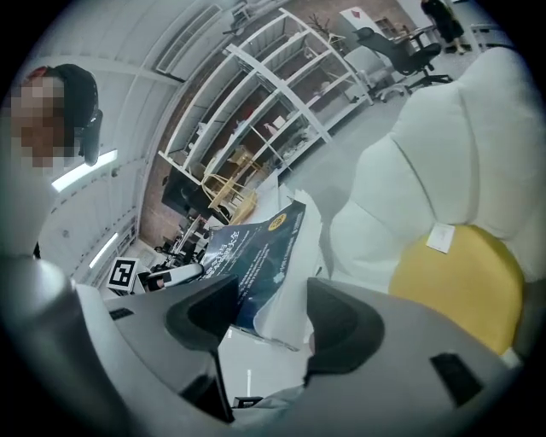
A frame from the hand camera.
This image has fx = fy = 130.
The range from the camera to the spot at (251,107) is 6 ft.
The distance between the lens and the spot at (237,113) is 6 ft.
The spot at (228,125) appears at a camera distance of 6 ft.
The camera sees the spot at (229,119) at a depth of 6 ft.
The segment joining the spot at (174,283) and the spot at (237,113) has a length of 9 ft.
